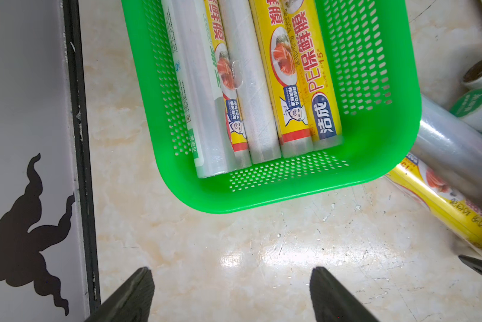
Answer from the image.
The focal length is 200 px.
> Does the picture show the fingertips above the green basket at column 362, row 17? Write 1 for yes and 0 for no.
0.
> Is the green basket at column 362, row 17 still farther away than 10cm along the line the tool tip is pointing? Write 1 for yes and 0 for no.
1
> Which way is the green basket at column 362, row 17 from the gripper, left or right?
Right.
